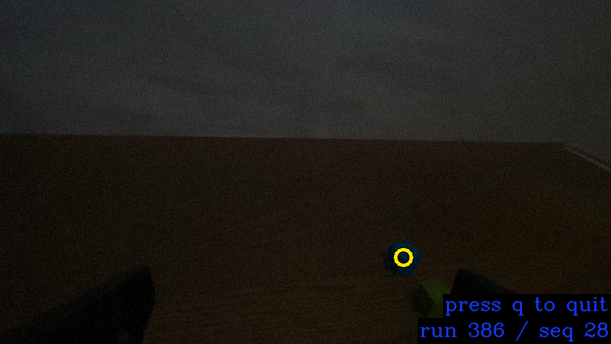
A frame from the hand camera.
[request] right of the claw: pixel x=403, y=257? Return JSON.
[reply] {"result": true}
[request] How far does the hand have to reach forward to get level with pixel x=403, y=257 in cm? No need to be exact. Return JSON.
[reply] {"result_cm": 21}
